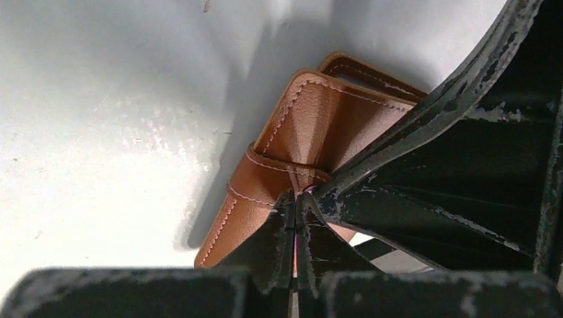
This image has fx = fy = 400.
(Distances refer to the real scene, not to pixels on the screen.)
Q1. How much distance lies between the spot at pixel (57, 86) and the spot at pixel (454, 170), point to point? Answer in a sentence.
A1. distance from the spot at pixel (57, 86) to the spot at pixel (454, 170) is roughly 11.3 centimeters

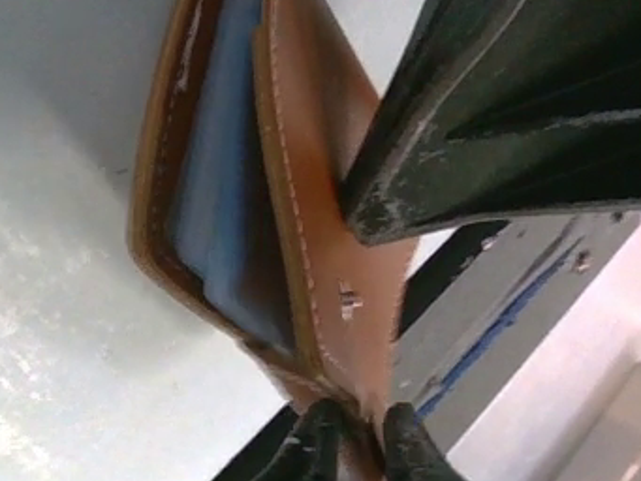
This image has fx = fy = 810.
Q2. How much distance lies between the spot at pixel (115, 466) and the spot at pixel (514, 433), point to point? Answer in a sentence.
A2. distance from the spot at pixel (115, 466) to the spot at pixel (514, 433) is roughly 32.2 centimeters

